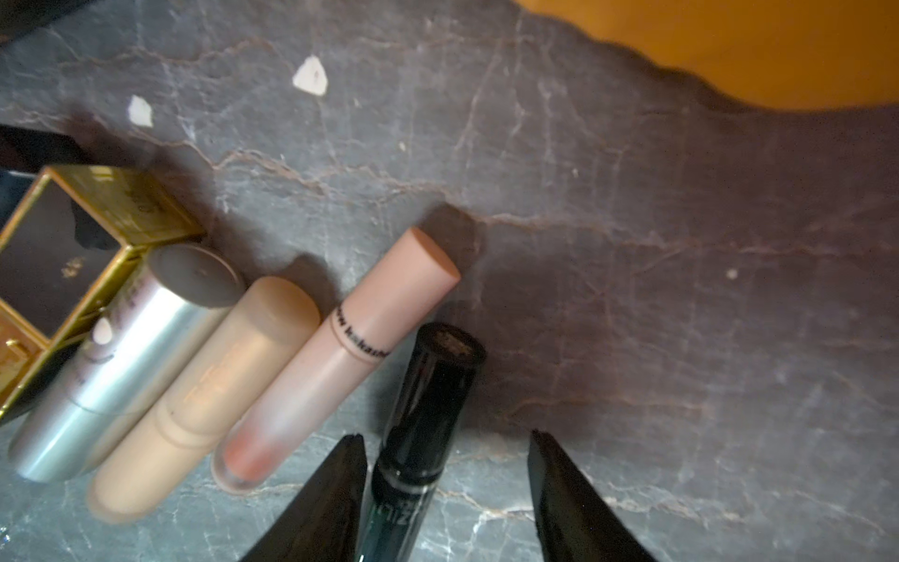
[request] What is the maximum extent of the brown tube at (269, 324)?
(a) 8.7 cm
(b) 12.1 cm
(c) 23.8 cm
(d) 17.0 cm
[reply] (a)
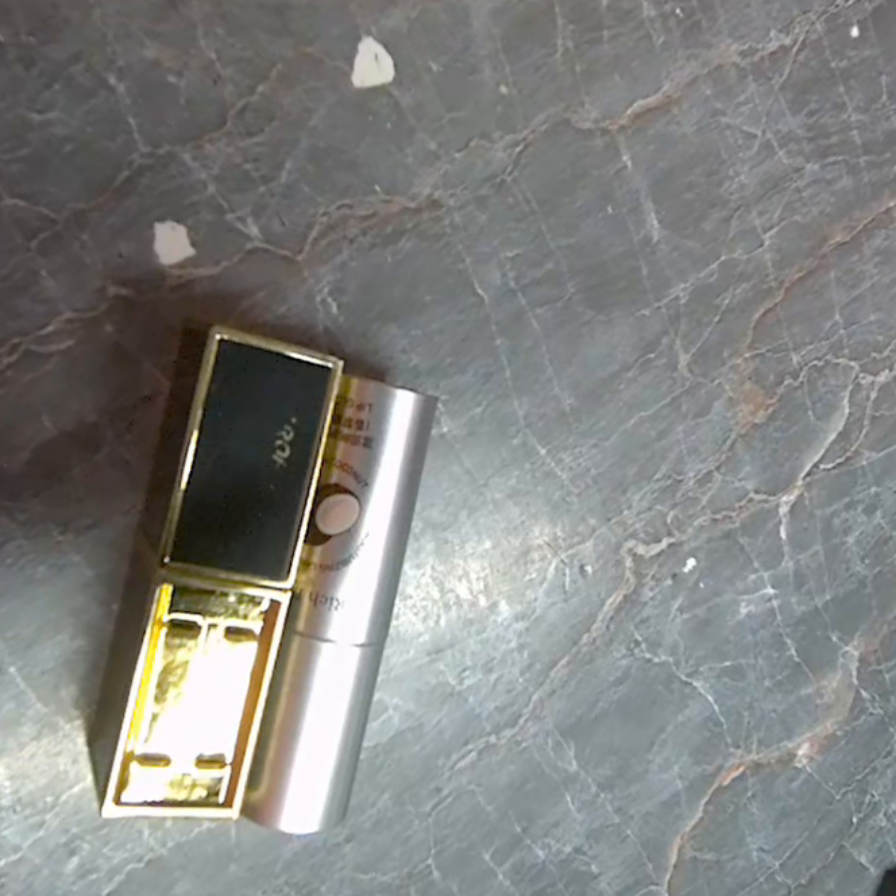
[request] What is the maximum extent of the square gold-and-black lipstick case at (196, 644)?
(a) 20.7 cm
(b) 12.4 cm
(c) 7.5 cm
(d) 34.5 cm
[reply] (c)
